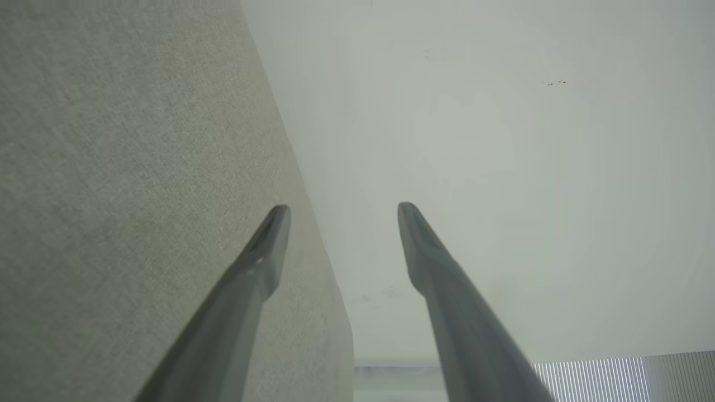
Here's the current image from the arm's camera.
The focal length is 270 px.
Of the pair the spot at (308, 215) and the spot at (172, 223), the one farther out is the spot at (308, 215).
The 3D distance between the spot at (648, 71) and the spot at (308, 215) comes to 25 inches.
The Euclidean distance from the spot at (141, 67) to the spot at (151, 349) measures 6 inches.
The actual distance between the spot at (234, 46) and the spot at (108, 242) is close to 8 inches.
From the lens, the spot at (151, 349) is about 6 inches away.
Measured from the camera, the spot at (108, 242) is 5 inches away.
The spot at (234, 46) lies at roughly 10 inches from the camera.
Relative to the camera, the spot at (648, 71) sits at a depth of 18 inches.
